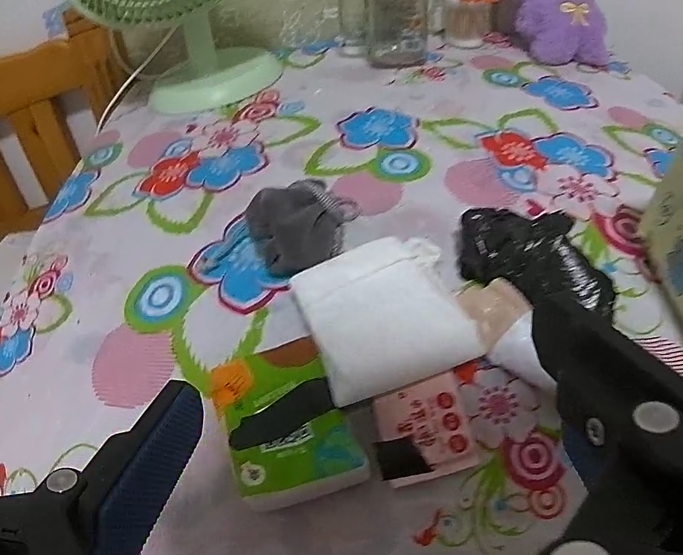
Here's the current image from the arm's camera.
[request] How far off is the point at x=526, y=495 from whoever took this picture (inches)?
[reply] approximately 6.7 inches
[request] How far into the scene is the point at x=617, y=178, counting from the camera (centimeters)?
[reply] approximately 31.8 centimeters
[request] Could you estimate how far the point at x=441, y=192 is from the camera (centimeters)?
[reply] approximately 32.2 centimeters
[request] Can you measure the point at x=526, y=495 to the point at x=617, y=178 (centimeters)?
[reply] approximately 27.1 centimeters
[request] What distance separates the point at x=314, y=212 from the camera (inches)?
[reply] approximately 10.4 inches
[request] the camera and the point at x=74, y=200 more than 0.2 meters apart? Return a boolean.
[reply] true
